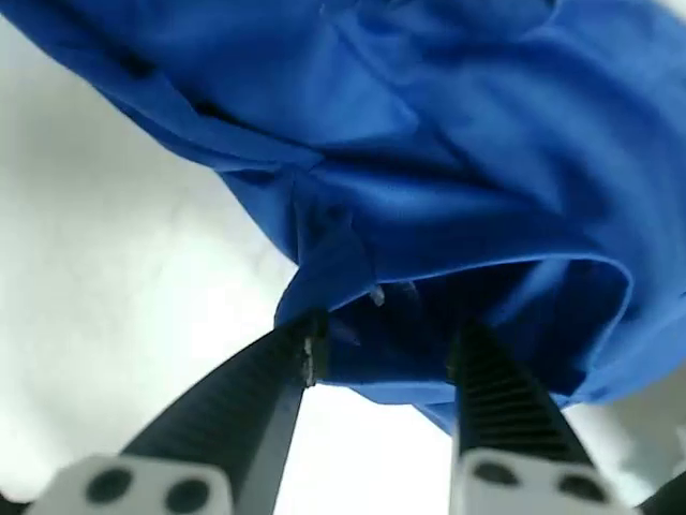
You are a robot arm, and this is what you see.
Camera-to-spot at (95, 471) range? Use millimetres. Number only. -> 72
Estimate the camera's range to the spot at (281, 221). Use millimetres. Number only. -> 157
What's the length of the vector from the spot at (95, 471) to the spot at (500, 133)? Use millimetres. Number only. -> 126
